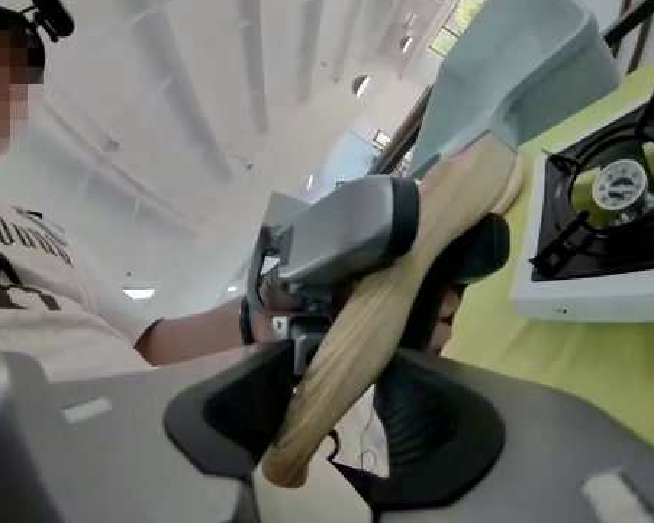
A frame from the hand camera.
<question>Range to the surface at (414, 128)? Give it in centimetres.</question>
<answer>66.0 cm</answer>
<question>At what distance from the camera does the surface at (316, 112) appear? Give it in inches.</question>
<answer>205.2 in</answer>
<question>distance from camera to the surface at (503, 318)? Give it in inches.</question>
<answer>11.3 in</answer>
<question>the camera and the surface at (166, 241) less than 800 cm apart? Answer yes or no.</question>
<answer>Yes</answer>
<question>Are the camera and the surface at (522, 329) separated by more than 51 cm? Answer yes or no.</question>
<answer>No</answer>
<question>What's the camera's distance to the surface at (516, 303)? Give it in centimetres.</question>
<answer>21.7 cm</answer>
